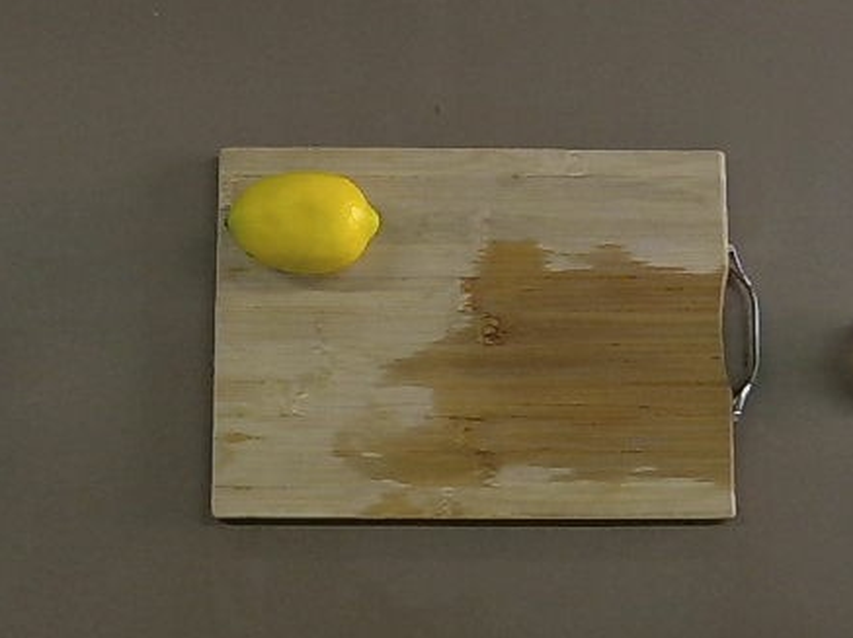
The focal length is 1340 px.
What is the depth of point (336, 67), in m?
0.91
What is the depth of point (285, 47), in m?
0.91
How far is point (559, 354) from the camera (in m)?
0.86
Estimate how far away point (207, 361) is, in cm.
87.2
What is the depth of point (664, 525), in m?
0.86
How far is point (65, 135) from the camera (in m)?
0.90
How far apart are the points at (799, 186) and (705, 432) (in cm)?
18.2
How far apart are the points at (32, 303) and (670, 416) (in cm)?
42.5
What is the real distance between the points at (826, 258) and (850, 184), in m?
0.05
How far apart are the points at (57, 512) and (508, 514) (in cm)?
29.0
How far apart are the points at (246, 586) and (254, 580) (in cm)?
0.6
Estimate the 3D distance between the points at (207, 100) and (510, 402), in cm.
28.9
